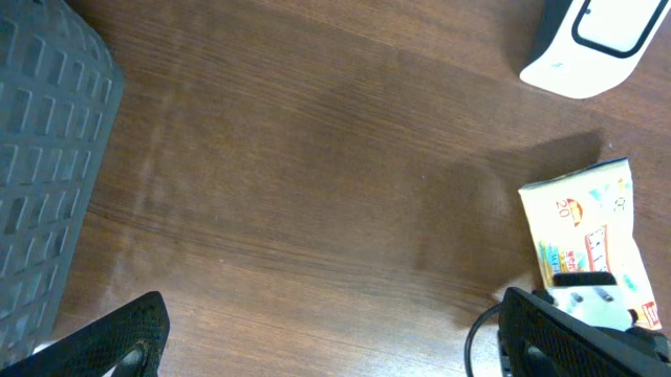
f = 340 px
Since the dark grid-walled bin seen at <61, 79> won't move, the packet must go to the left in the image to meet it.
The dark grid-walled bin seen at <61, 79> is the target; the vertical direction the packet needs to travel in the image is up.
